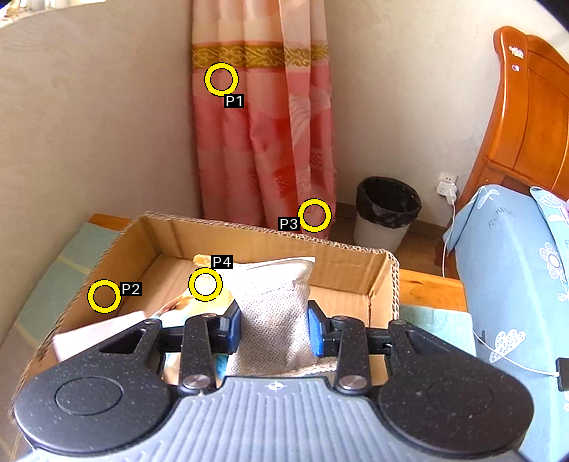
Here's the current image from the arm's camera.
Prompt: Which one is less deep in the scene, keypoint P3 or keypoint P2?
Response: Keypoint P2.

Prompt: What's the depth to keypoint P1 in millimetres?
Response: 528 millimetres.

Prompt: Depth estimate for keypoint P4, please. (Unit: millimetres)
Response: 249 millimetres.

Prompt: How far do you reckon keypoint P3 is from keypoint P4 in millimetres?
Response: 643 millimetres.

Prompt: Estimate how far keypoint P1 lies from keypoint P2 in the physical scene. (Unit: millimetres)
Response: 542 millimetres.

